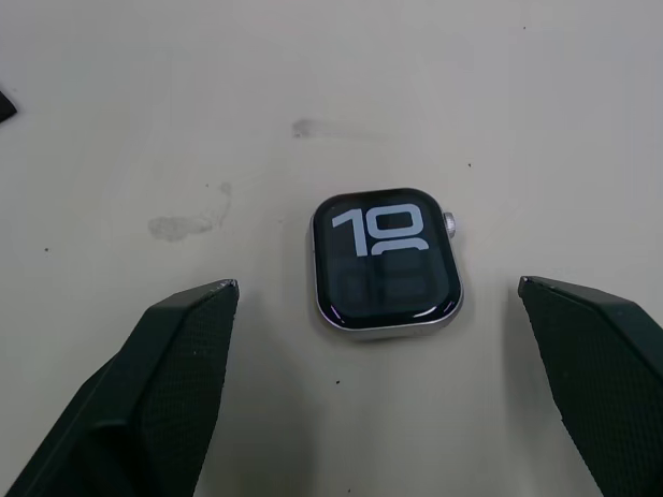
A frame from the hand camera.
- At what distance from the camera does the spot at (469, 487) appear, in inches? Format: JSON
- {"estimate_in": 3.4}
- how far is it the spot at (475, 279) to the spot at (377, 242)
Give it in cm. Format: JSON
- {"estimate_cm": 2.8}
